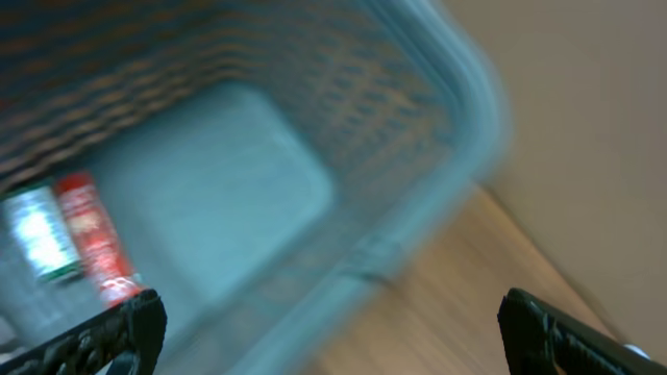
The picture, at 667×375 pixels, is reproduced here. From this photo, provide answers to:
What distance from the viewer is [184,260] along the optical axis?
37.0 cm

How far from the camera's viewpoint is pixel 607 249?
472mm

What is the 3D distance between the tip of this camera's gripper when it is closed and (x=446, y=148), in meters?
0.19

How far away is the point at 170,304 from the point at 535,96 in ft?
1.59

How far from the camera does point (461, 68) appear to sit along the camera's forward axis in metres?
0.24

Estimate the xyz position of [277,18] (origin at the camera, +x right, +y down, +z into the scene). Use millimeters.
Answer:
(-58, -172, 340)

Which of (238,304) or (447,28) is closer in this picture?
(447,28)

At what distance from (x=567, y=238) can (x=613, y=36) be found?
0.30 m

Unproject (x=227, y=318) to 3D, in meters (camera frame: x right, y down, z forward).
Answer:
(-0.118, 0.143, 0.370)

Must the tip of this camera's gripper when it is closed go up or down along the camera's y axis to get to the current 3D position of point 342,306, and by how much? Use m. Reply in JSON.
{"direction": "down", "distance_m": 0.028}

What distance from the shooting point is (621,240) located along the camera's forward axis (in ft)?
1.47

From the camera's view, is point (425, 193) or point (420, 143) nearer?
point (425, 193)

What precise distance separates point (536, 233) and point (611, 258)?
10.2 cm

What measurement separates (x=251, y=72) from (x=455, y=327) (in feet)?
1.47

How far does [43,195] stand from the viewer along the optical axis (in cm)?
33.8

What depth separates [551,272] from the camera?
1.841ft

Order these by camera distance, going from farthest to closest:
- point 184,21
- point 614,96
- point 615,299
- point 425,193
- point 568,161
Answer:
point 615,299 > point 568,161 > point 614,96 > point 184,21 > point 425,193

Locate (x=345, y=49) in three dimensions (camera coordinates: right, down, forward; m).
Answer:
(0.010, -0.127, 0.308)

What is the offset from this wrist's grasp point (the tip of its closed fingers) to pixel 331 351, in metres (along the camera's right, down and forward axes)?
(-0.003, 0.172, 0.330)

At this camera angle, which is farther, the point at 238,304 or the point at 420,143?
the point at 238,304

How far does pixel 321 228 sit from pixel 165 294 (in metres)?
0.19

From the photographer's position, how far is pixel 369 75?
0.31 metres

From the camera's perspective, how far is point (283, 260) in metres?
0.40

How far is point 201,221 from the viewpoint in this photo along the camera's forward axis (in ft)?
1.27

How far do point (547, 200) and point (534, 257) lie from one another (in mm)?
118

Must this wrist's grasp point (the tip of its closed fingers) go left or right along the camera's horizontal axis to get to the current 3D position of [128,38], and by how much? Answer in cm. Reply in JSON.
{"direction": "left", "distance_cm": 17.8}

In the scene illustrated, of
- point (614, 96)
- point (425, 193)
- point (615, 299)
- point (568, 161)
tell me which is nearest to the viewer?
point (425, 193)
